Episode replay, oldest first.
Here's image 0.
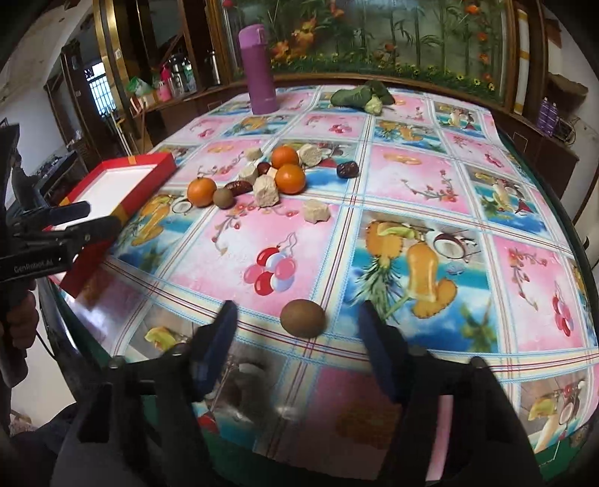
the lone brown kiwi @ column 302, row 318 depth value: 125 millimeters
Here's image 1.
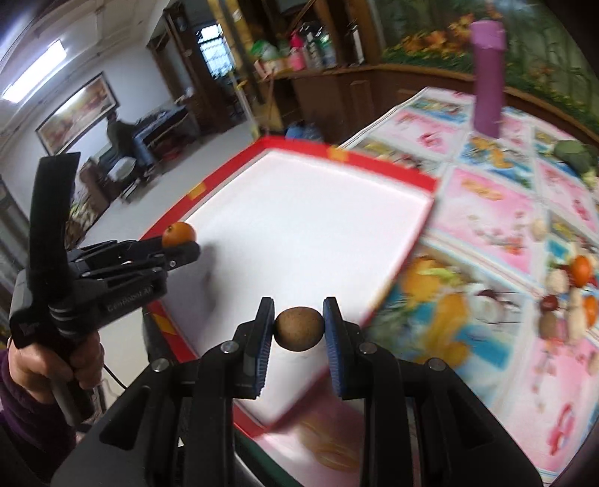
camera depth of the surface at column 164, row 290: 133 millimeters
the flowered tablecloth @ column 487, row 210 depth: 183 millimeters
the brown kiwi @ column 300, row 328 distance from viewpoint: 105 millimeters
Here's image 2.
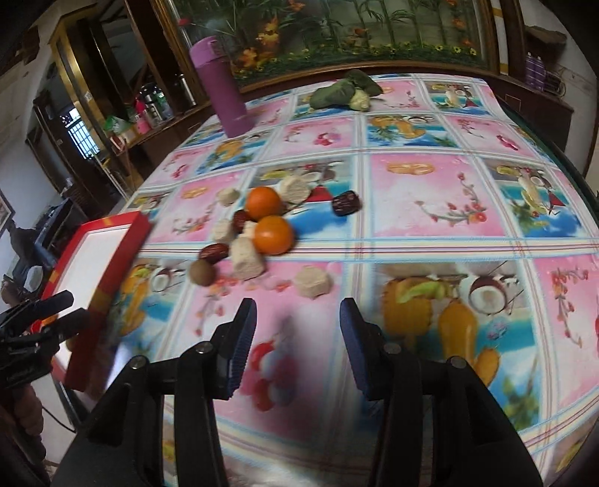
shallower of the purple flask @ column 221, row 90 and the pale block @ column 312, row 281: the pale block
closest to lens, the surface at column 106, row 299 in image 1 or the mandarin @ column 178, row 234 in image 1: the surface at column 106, row 299 in image 1
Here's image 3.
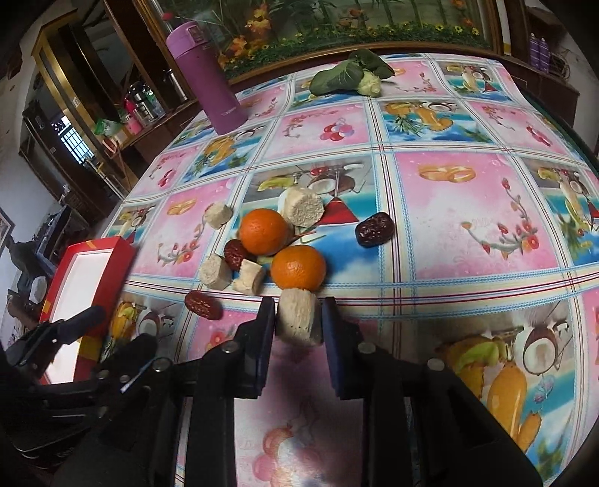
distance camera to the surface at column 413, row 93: 261 millimeters
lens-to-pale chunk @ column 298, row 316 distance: 109 millimeters
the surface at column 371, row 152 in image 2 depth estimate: 248 millimeters
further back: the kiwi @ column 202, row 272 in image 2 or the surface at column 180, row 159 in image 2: the surface at column 180, row 159 in image 2
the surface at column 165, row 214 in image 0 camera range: 247 millimeters
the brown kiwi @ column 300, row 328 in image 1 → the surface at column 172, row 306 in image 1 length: 159 millimeters
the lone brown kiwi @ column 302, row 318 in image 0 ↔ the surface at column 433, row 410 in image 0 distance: 89 millimeters
